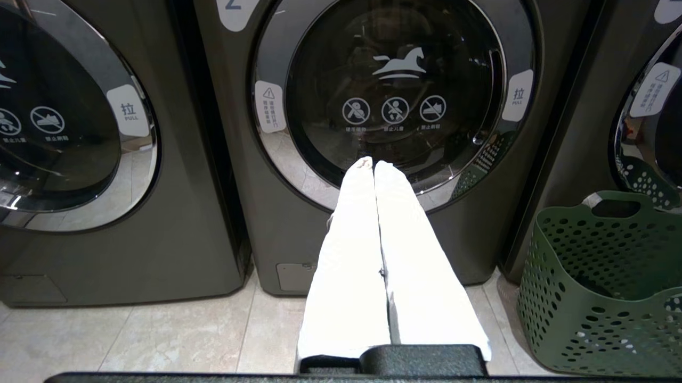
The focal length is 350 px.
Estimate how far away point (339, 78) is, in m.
0.631
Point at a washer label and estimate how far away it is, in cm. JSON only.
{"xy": [519, 91], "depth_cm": 65.8}
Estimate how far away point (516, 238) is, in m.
0.933
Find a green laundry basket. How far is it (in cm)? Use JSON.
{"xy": [600, 307], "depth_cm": 62.8}
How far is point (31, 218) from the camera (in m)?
0.761
